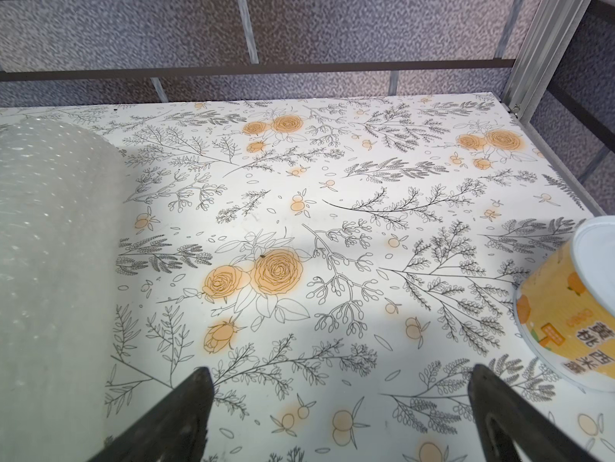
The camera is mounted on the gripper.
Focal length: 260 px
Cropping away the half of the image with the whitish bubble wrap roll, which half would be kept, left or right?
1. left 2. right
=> 2
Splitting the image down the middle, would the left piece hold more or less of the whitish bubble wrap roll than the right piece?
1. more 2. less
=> 1
